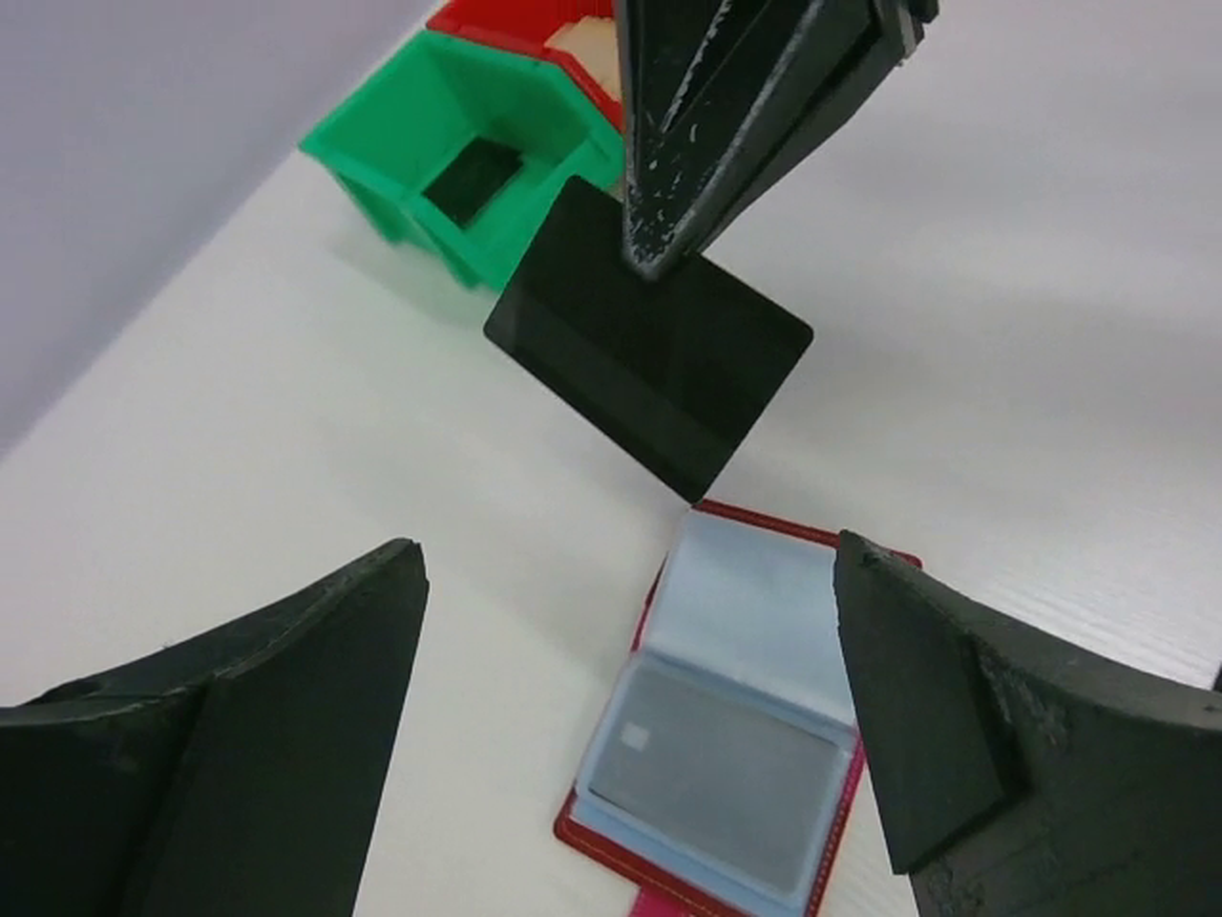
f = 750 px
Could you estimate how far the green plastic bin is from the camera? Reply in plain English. 20.7 inches, roughly.
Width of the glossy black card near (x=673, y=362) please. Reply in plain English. roughly 2.0 inches
